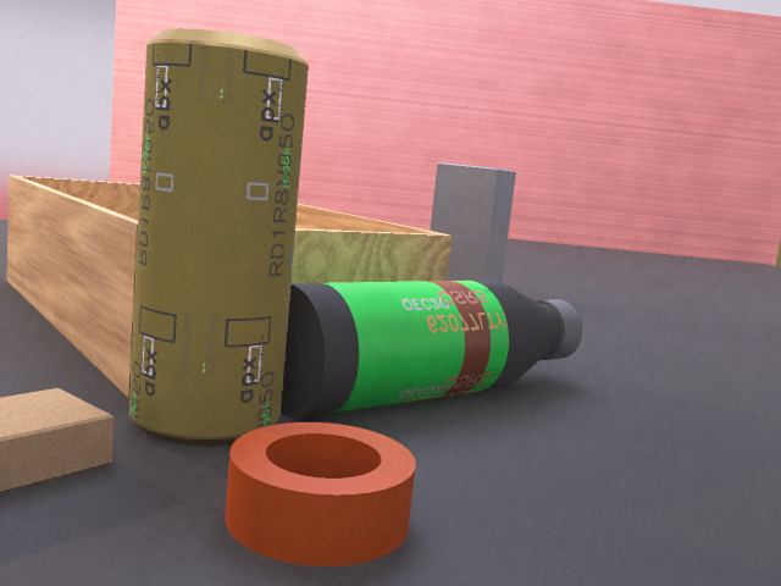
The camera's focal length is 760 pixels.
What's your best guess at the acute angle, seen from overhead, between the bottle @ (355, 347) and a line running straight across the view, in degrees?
Approximately 38 deg.
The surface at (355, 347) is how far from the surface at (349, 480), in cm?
Approximately 8.9 centimeters.
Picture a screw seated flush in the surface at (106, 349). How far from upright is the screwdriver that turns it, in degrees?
Approximately 90 deg.
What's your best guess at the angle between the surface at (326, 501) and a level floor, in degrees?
Approximately 88 deg.
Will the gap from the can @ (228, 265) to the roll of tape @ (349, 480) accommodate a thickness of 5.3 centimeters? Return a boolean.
False
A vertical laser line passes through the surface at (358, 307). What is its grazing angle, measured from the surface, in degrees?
Approximately 51 deg.
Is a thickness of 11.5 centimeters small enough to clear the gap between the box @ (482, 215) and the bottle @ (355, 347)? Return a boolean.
True
